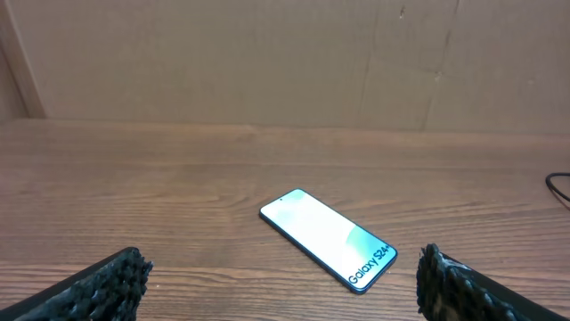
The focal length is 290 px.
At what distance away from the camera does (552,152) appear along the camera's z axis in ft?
1.845

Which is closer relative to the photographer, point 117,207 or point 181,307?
point 181,307

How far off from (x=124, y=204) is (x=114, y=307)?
1.116 feet

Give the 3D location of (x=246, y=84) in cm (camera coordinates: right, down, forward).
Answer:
(-8.0, -15.5, 58.7)

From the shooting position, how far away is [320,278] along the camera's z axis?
29.1cm

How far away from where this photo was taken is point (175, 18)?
52.9 centimetres

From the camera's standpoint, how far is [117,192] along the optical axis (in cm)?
40.2

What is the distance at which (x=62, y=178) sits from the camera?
42.6 cm

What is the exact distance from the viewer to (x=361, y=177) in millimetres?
457

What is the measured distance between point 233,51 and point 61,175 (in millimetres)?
356

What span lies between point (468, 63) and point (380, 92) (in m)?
0.176

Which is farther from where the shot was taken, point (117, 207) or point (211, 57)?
point (211, 57)

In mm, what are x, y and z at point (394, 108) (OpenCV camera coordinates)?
(231, -112, 613)

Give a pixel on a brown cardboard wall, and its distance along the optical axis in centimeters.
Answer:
(285,61), 56.7 centimeters

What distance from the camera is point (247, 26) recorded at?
537mm

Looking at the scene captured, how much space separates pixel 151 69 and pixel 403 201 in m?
0.522

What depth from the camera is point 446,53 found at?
56.2 centimetres
